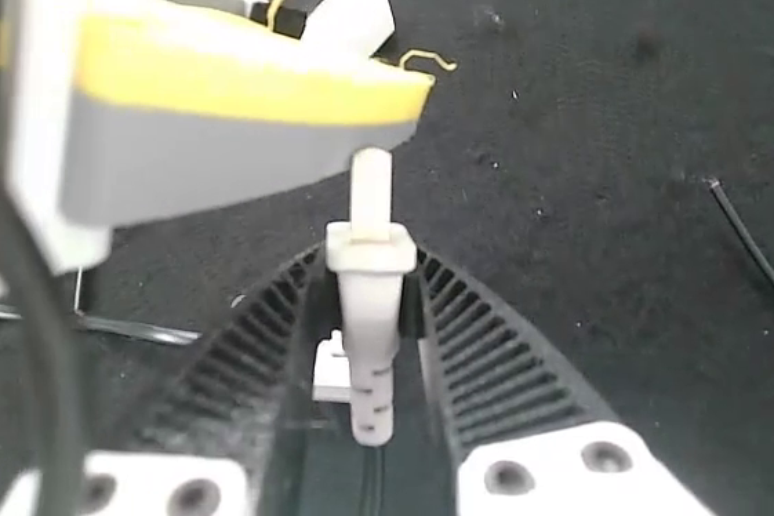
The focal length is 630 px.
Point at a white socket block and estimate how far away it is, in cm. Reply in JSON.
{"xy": [352, 11], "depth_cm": 29.8}
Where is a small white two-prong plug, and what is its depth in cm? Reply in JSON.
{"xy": [366, 311], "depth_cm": 11.6}
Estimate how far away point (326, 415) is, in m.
0.20
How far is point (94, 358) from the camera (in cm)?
22.4
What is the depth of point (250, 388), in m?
0.09
